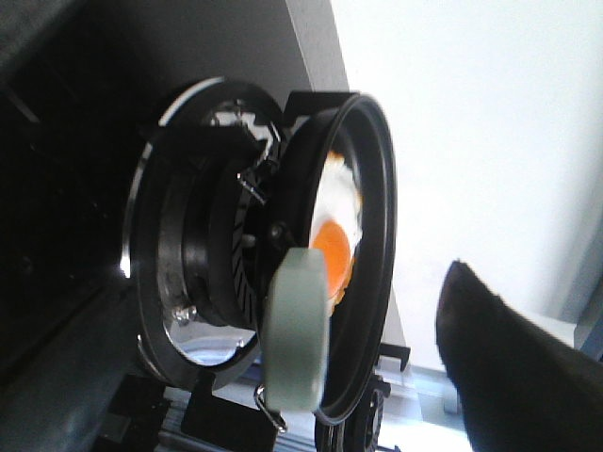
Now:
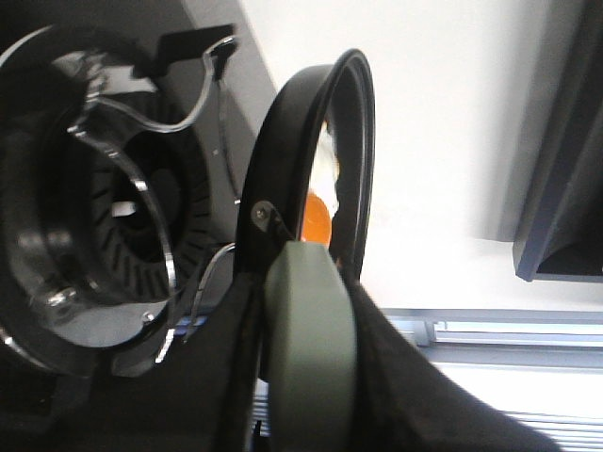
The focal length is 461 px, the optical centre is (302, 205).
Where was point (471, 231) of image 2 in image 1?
[532, 307]
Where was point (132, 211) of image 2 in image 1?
[253, 244]
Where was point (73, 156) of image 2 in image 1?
[221, 191]
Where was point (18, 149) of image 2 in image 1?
[180, 180]
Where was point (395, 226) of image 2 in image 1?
hidden
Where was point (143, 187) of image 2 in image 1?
hidden
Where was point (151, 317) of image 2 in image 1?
[242, 344]
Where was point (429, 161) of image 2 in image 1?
[500, 229]
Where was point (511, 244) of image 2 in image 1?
[573, 326]
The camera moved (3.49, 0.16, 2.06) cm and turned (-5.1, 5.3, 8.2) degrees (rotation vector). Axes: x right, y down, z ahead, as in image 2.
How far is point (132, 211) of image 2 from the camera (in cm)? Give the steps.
Same point in image 1: (253, 244)
Lens distortion: small
Corrected for the turn = (253, 244) rotated by (5.1, -5.3, -8.2) degrees = (213, 213)
Disparity in x = 213 − 132 = 81 px
Pixels from centre = 213 − 302 = -89 px
Depth = (focal length × move right − pixels from centre × move ahead) ÷ disparity = (461 × 3.49 − (-89) × 2.06) ÷ 81 = (1608.89 − (-183.34)) ÷ 81 = 1792.23 ÷ 81 = 22.1 cm
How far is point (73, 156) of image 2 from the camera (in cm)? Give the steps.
Same point in image 1: (221, 191)
Lens distortion: small
Corrected for the turn = (221, 191) rotated by (5.1, -5.3, -8.2) degrees = (172, 164)
Disparity in x = 172 − 73 = 99 px
Pixels from centre = 172 − 302 = -130 px
Depth = (focal length × move right − pixels from centre × move ahead) ÷ disparity = (461 × 3.49 − (-130) × 2.06) ÷ 99 = (1608.89 − (-267.8)) ÷ 99 = 1876.69 ÷ 99 = 19.0 cm
